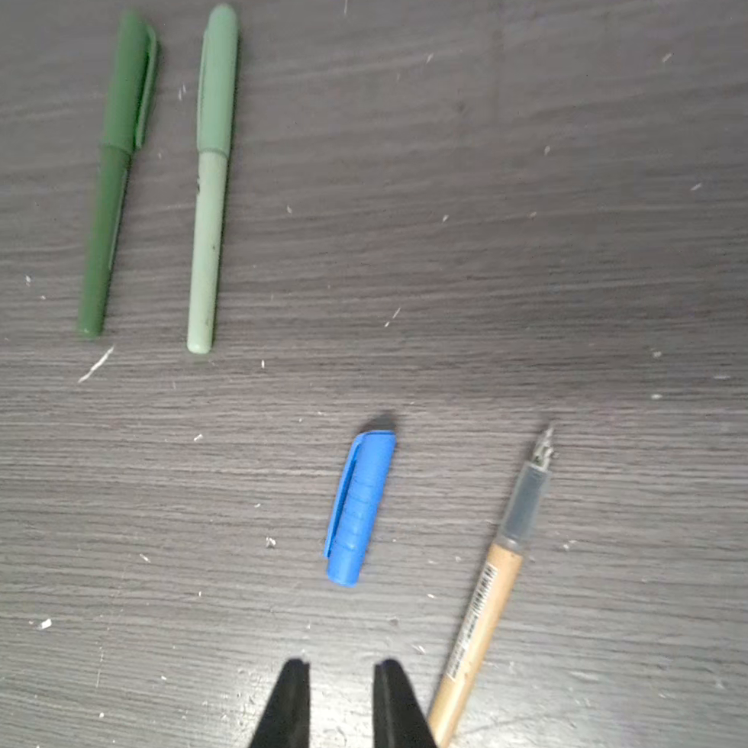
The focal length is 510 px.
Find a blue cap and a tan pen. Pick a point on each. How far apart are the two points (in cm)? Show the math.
Blue cap: at (364, 476), depth ≈ 19.9 cm
Tan pen: at (507, 549), depth ≈ 18.6 cm
Difference across the image ≈ 5.6 cm
Depth difference = 19.9 − 18.6 = 1.3 cm
Distance = √(difference across the image² + depth difference²) = √(5.6² + 1.3²) = 5.7 cm
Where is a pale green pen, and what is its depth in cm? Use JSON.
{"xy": [221, 34], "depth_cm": 21.9}
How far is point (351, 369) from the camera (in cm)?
21.2
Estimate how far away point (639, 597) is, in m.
0.185
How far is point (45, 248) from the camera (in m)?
0.250
